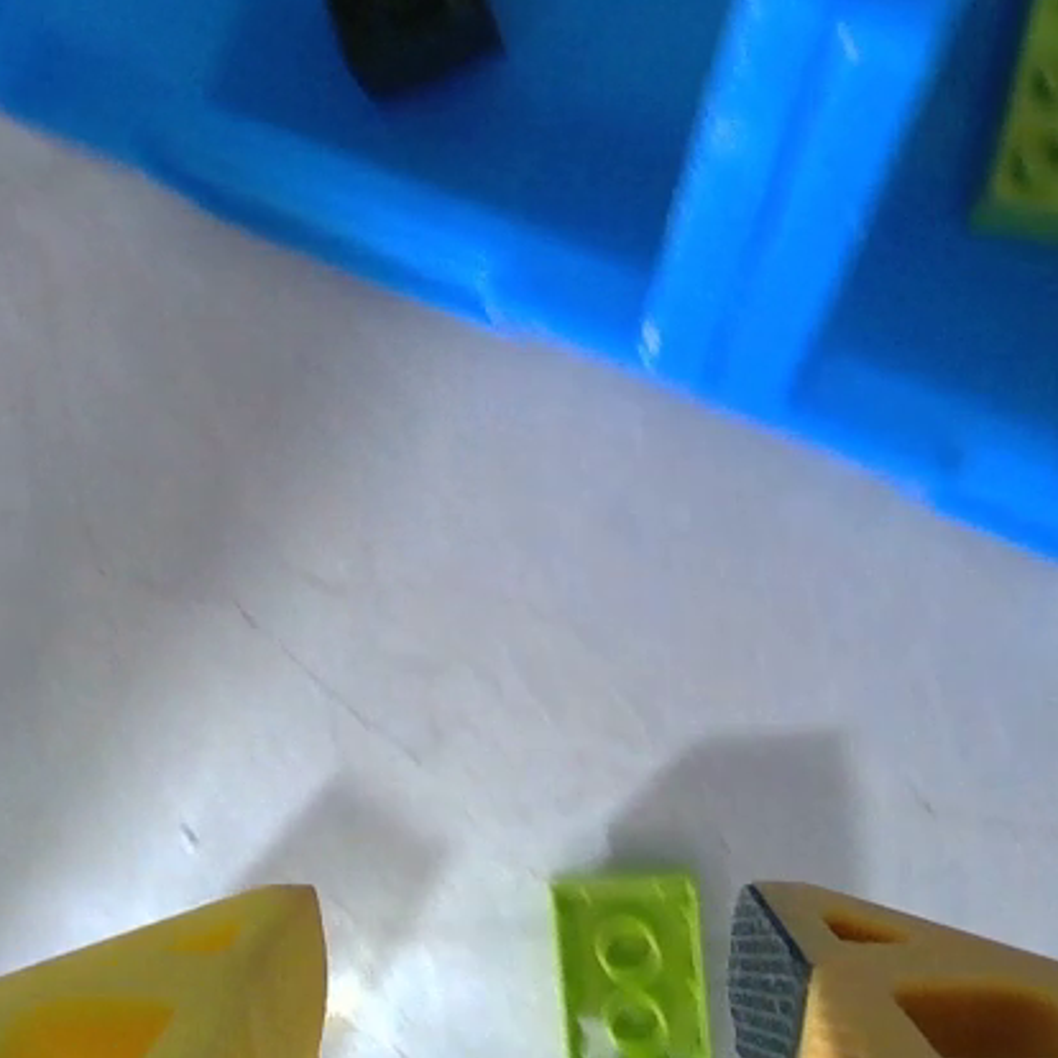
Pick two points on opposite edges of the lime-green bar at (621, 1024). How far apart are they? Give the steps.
Physical size: about 3.1 cm
Edges: (563, 1029), (706, 1017)
Apparent size = sqrt((706 - 563)^2 + (1029 - 1017)^2) = 144 px
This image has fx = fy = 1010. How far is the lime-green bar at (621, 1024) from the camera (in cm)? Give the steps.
Distance from the camera = focal length * physical size / apparent size = 1010 * 3.1 / 144 = 21.7 cm
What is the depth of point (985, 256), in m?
0.206
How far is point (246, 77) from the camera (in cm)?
23.3
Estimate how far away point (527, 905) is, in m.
0.233
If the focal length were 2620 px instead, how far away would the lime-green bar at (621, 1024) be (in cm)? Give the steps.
Distance from the camera = focal length * physical size / apparent size = 2620 * 3.1 / 144 = 56.4 cm
